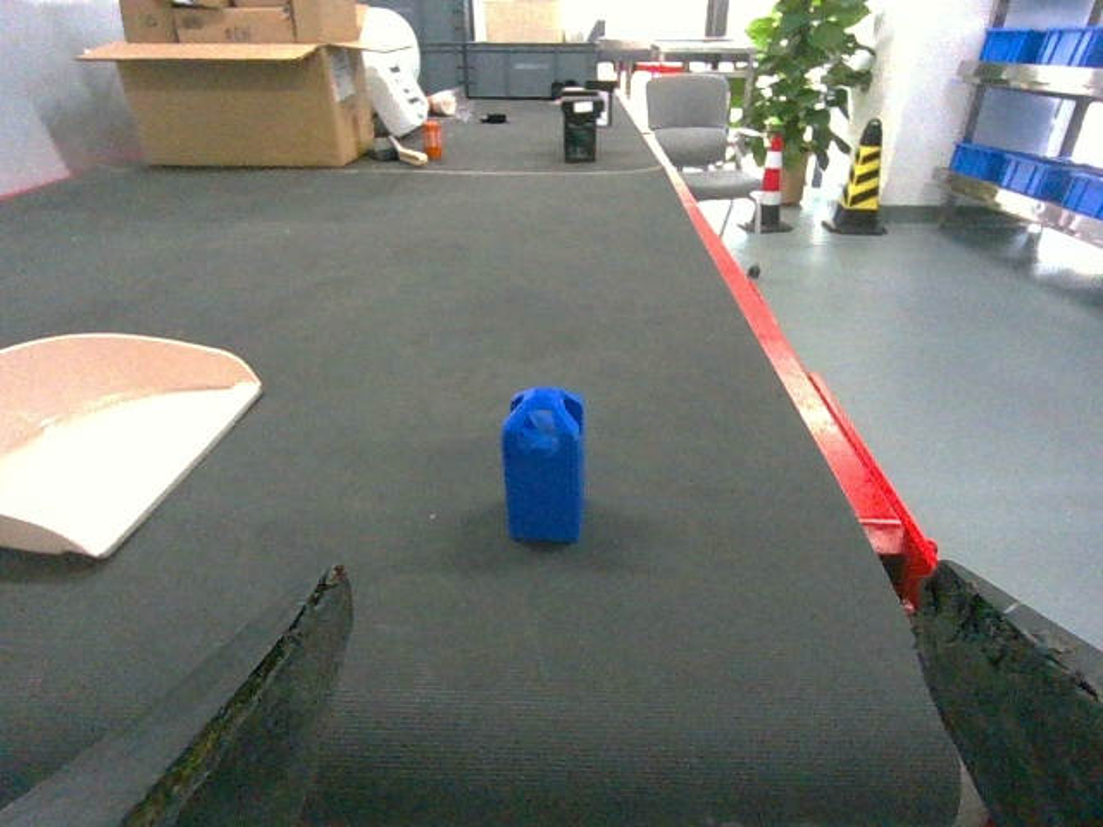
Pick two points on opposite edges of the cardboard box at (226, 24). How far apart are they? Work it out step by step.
True size ≈ 25.8 cm
Edge pixels: (176, 24), (293, 24)
Size in the image = 293 - 176 = 117 px
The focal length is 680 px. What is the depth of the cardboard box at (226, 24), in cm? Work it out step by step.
Depth = focal length · true size / size in the image = 680 · 25.8 / 117 = 149.9 cm
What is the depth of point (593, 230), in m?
1.093
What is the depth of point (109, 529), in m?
0.433
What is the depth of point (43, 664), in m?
0.357
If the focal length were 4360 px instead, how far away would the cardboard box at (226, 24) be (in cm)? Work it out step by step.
Depth = focal length · true size / size in the image = 4360 · 25.8 / 117 = 961.4 cm
